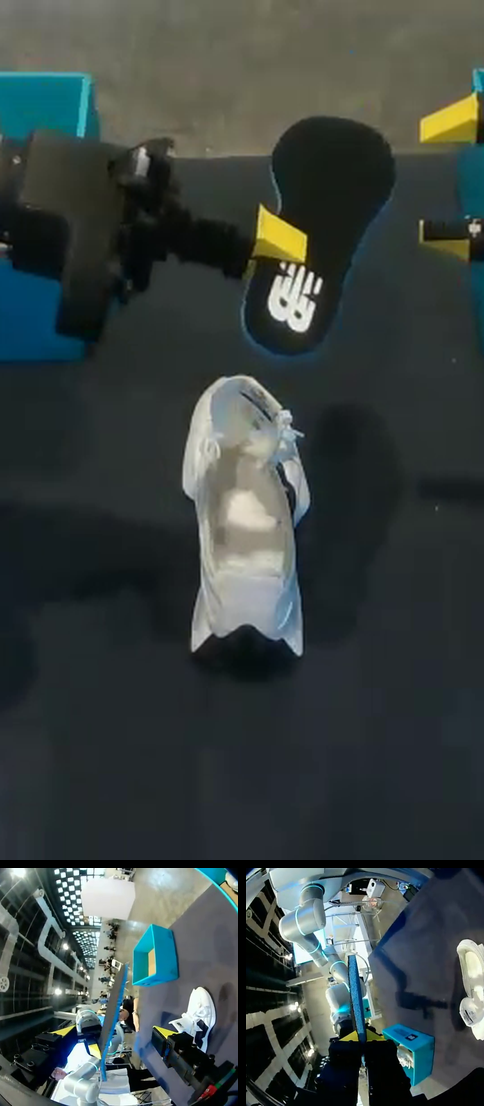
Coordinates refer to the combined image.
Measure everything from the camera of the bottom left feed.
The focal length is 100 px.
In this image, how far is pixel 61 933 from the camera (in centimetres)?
550.6

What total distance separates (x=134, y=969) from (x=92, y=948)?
6.77 metres

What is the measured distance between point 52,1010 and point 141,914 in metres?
7.08

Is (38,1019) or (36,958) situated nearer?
(36,958)

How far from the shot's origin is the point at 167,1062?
0.07m

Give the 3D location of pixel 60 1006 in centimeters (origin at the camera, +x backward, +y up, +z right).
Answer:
(-625.9, -129.1, -397.6)

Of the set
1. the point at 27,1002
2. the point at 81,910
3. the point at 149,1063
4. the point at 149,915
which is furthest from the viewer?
the point at 81,910

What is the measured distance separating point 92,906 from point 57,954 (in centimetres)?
363.4

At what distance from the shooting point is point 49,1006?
5.27m

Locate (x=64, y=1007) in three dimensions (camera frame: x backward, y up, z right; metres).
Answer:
(-6.431, -1.413, -3.752)

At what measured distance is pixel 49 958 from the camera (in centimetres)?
484.3

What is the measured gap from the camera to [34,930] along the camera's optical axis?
308.1 centimetres

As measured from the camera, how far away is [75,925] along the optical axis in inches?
232.47

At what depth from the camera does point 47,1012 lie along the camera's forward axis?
5.09 meters

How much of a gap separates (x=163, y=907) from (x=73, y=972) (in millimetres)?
6802

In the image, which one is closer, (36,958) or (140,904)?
(140,904)

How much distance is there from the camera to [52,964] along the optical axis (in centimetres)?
528.6
